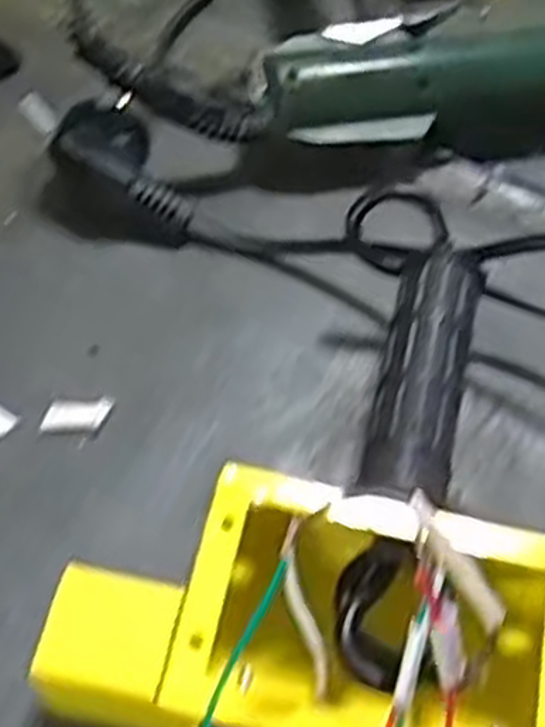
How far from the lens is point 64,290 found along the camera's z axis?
37.7 cm

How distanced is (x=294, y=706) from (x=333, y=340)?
0.14m

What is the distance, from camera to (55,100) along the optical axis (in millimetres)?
430

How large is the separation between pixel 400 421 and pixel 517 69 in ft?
0.62

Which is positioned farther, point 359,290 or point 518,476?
point 359,290

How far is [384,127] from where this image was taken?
399mm

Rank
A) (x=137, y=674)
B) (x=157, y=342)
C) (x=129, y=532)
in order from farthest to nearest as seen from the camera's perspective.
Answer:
(x=157, y=342) > (x=129, y=532) > (x=137, y=674)

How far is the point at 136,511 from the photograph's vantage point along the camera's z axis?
330 millimetres

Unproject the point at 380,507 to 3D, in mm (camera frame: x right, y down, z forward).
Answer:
(29, 37, 276)

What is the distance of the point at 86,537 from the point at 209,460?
0.04 m

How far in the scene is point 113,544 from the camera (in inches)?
12.75

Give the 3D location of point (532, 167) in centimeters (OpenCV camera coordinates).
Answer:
(11.0, -8.3, 42.2)

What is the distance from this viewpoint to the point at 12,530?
32.2cm

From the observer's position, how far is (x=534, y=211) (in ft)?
1.31

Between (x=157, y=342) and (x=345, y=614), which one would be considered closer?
(x=345, y=614)

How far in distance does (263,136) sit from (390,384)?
0.14 m

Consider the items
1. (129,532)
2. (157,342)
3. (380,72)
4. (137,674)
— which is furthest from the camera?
(380,72)

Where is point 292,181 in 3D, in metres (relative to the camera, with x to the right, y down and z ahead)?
(0.008, -0.073, 0.406)

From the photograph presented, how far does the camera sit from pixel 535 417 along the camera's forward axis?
1.146ft

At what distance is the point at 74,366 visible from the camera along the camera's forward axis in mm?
356

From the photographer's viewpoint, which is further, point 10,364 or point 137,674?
point 10,364

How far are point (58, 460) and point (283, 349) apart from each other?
0.273 feet

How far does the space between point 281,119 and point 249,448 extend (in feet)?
0.44
